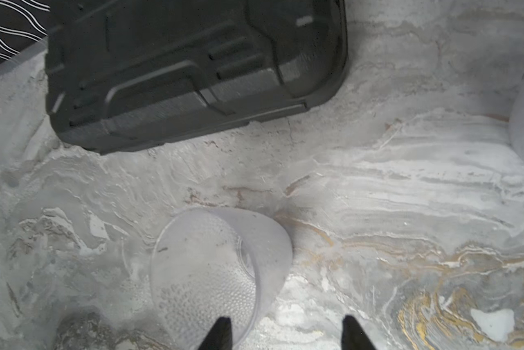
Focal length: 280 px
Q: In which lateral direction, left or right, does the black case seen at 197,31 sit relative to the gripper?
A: Left.
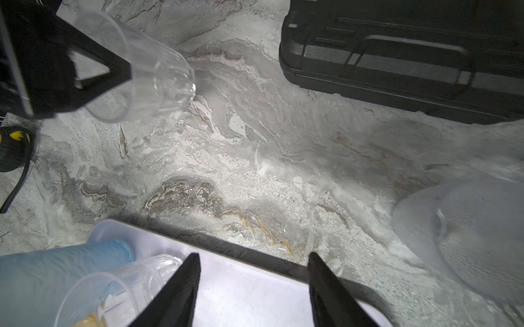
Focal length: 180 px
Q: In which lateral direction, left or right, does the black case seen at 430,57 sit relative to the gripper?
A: Right.
